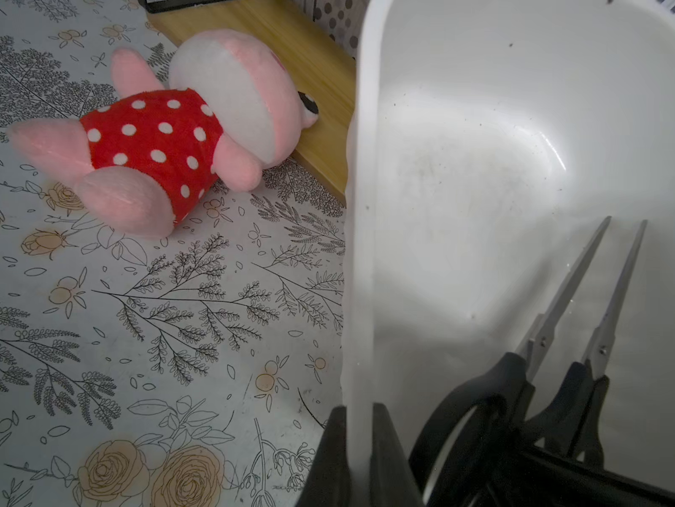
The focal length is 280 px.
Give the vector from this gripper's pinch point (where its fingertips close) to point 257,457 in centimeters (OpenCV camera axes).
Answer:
(-5.6, 6.9, 8.8)

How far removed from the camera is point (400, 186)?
0.446 feet

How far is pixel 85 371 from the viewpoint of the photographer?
17.5 centimetres

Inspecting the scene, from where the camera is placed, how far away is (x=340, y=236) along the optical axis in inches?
10.84

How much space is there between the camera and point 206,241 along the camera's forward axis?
0.758 ft

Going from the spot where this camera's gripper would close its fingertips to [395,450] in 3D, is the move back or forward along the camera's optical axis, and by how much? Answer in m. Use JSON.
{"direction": "back", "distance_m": 0.029}

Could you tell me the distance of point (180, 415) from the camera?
7.08 inches

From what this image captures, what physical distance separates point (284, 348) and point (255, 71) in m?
0.191

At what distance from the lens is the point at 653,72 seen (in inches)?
4.34

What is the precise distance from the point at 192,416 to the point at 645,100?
0.281 meters

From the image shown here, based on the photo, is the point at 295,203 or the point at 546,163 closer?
the point at 546,163

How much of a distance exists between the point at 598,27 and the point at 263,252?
0.228 metres

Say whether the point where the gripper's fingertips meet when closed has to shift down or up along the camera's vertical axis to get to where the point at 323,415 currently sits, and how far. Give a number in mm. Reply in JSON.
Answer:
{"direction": "down", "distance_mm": 57}

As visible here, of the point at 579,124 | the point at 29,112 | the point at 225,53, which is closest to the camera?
the point at 579,124

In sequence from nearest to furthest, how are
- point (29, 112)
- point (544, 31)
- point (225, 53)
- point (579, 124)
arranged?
1. point (544, 31)
2. point (579, 124)
3. point (225, 53)
4. point (29, 112)

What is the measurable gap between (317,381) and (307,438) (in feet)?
0.112

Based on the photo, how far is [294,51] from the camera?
0.358 meters

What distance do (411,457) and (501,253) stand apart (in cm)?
10.2

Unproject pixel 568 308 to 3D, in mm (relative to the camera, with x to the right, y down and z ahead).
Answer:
(126, 28, 148)

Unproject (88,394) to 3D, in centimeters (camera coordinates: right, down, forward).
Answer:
(-14.1, 7.5, 17.1)

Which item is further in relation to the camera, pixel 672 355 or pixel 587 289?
pixel 587 289

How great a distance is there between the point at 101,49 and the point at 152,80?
0.388 ft

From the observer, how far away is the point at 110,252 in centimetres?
20.6

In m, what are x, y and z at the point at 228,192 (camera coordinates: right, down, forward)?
(-0.094, -0.050, 0.255)

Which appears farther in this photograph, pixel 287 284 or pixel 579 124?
pixel 287 284

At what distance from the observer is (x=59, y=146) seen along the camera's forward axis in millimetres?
169

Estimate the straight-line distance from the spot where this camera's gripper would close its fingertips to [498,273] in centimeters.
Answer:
10.2
